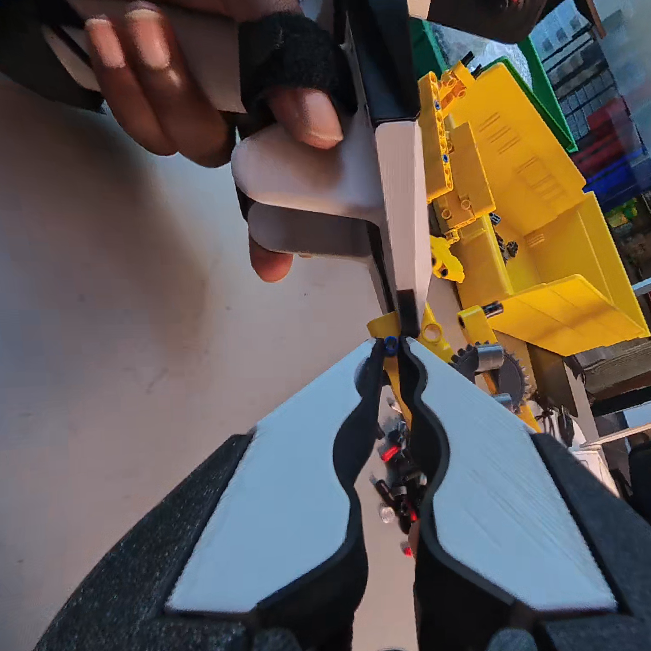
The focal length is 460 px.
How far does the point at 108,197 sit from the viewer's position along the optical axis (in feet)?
0.684

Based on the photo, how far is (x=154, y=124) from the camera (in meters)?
0.188

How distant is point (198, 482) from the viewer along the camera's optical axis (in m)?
0.085

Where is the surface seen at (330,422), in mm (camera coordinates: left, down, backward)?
(-2, 21, -96)

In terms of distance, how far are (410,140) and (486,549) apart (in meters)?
0.122

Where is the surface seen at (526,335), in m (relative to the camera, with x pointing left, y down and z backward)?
(-0.214, 0.013, -0.460)

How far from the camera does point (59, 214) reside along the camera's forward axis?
7.51 inches

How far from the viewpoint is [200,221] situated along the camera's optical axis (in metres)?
0.236

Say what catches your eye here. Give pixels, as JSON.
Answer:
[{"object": "blue pin", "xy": [389, 344]}]

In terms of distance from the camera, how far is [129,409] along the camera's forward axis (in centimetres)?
17.2

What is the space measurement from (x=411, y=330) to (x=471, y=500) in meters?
0.083

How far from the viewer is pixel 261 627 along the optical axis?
2.33 inches

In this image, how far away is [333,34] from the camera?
0.570 feet
